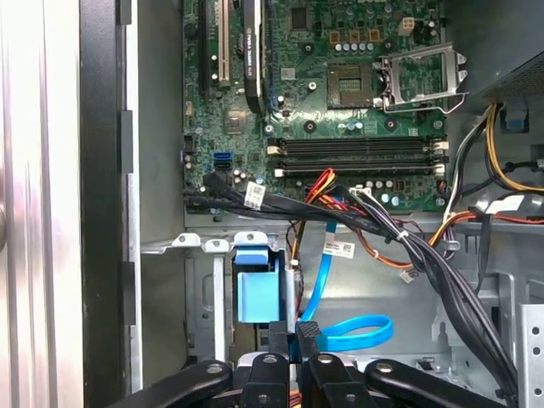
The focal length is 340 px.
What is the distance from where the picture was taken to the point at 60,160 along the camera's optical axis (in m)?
0.35

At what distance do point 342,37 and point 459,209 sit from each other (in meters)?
0.20

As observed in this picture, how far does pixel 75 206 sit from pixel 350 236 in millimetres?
281

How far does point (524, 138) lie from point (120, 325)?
14.61 inches

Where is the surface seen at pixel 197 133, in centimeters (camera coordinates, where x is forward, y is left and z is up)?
(31.9, 6.8, 7.0)

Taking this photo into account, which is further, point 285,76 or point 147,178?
point 285,76

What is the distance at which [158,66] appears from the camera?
0.26m

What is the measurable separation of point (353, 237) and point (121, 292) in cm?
22.4

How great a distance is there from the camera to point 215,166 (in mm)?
310

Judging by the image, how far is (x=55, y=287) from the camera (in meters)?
0.34

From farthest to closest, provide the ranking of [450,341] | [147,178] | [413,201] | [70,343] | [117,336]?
1. [70,343]
2. [413,201]
3. [450,341]
4. [147,178]
5. [117,336]

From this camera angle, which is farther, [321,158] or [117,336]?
[321,158]

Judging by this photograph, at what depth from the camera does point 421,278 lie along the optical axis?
325 mm

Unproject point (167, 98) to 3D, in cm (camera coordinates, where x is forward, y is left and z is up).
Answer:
(28.3, 8.6, 9.2)

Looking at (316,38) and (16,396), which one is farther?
(16,396)

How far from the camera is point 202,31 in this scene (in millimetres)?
317

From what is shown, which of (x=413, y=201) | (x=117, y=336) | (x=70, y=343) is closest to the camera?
(x=117, y=336)

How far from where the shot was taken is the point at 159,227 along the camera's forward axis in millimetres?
257

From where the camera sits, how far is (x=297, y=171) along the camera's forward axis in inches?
11.27

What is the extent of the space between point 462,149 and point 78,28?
305mm

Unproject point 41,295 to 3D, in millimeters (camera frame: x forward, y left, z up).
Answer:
(344, 236, -90)

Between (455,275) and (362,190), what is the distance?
97 mm

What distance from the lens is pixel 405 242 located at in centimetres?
24.4
